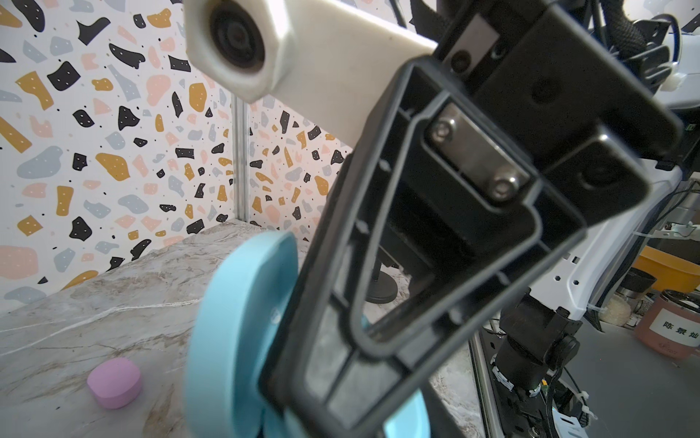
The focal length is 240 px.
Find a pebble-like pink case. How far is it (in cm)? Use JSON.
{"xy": [115, 382], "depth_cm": 28.7}
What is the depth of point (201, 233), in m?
0.687
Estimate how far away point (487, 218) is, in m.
0.066
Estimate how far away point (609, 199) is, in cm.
6.0
